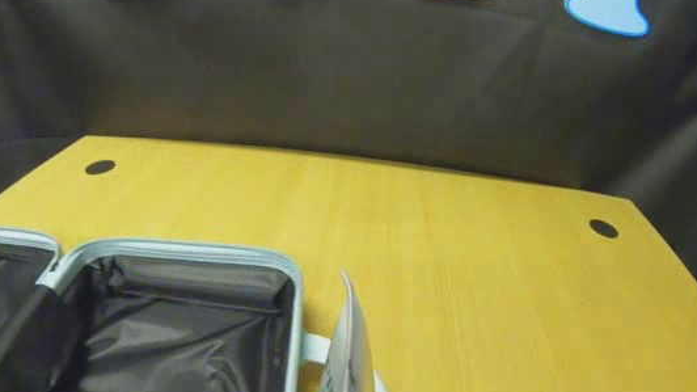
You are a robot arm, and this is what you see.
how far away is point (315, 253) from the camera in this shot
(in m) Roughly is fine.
0.46 metres
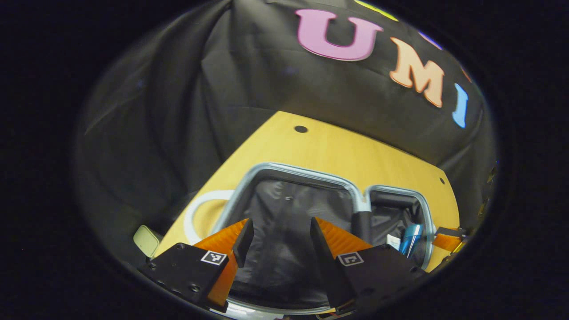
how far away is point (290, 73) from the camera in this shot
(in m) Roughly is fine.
0.45 metres
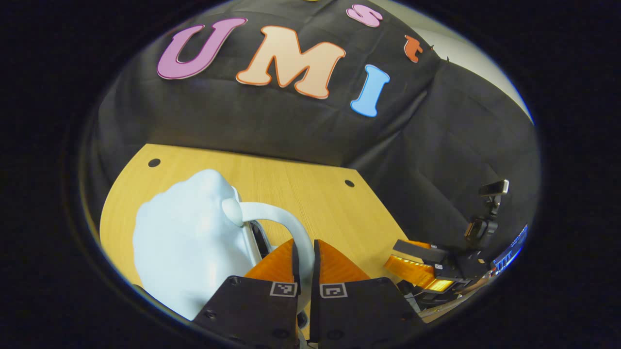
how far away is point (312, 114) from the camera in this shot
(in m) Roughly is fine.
0.53 metres
